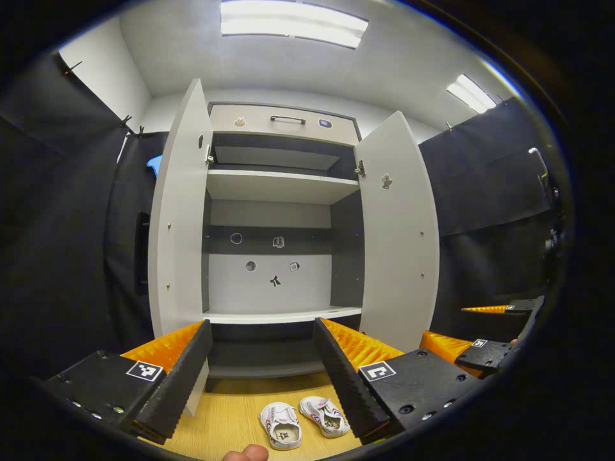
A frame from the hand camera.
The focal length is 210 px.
please estimate depth for the grey shoe cabinet located at <277, 192>
Report lengths in millimetres. Don't guess: give "unknown" if it isn't shown. Answer: 672
At what distance from the camera does the surface at <124, 219> appear (millimetres)? Answer: 661
The surface at <173, 134> nearer to the lens than the surface at <128, 178>? Answer: Yes
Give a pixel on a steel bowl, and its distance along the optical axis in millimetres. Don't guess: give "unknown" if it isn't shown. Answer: unknown
